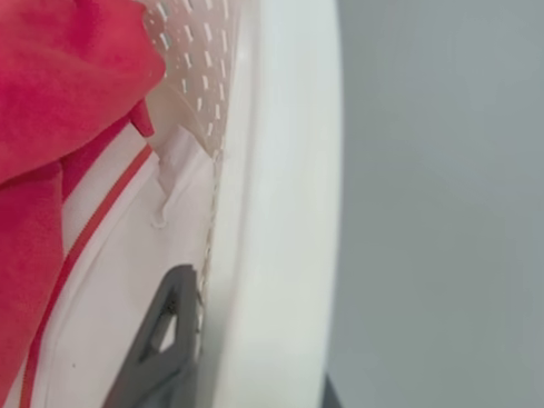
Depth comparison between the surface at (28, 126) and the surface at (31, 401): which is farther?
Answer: The surface at (31, 401) lies farther out.
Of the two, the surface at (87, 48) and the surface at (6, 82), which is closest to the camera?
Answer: It's the surface at (6, 82).
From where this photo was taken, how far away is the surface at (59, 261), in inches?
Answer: 6.4 inches or so.
